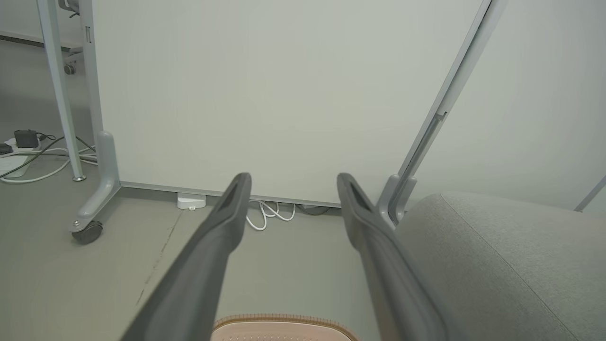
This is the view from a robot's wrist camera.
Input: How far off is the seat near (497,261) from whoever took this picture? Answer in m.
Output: 0.408 m.
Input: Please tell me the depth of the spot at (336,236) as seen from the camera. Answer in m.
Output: 0.840 m.
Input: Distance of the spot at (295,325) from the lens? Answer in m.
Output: 0.408 m.
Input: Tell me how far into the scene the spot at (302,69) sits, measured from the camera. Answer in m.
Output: 0.627 m.
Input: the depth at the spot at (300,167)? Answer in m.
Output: 0.781 m.
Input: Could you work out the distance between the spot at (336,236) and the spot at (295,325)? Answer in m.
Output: 0.454 m.
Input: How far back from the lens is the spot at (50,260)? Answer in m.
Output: 0.519 m.
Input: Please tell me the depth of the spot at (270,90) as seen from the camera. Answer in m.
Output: 0.641 m.
